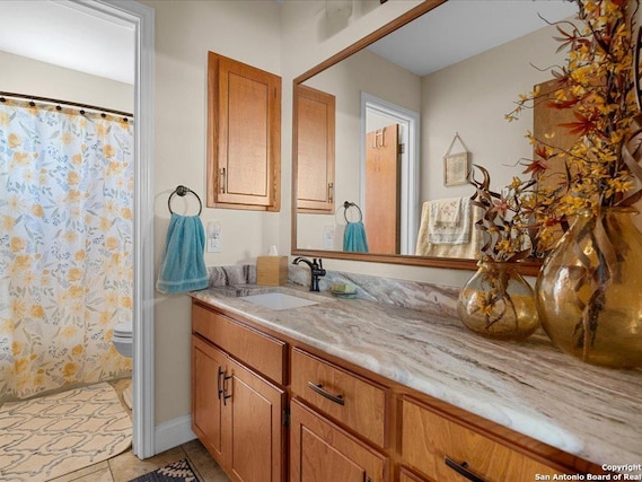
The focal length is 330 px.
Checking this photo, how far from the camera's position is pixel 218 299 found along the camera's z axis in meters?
1.52

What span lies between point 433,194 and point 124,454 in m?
2.04

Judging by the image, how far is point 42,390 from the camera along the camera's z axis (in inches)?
89.8

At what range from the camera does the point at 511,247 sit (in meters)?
1.01

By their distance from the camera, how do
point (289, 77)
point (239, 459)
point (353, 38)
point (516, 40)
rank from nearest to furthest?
1. point (516, 40)
2. point (239, 459)
3. point (353, 38)
4. point (289, 77)

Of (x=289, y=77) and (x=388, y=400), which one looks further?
(x=289, y=77)

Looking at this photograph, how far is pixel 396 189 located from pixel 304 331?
31.4 inches

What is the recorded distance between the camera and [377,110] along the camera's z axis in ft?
5.16

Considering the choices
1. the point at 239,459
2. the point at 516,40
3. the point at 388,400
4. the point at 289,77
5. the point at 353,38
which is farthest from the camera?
the point at 289,77

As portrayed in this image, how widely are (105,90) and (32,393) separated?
2.40 meters

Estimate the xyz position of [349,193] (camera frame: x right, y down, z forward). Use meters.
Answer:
(0.14, -0.25, 1.72)

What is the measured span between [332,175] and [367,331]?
991 millimetres

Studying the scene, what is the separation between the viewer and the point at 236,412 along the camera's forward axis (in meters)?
1.38

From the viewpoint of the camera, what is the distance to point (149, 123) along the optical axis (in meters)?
1.67

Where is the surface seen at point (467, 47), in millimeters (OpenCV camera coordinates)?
(550, -727, 1269)

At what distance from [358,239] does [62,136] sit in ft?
7.74

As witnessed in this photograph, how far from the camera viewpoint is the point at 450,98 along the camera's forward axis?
52.1 inches

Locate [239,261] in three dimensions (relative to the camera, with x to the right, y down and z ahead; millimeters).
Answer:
(-513, 128, 2041)

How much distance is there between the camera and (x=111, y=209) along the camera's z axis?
2.58m

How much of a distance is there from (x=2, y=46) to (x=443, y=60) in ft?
9.54

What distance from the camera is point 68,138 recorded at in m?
2.39

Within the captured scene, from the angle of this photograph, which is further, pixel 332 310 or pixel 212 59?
pixel 212 59

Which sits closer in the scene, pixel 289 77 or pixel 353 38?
pixel 353 38
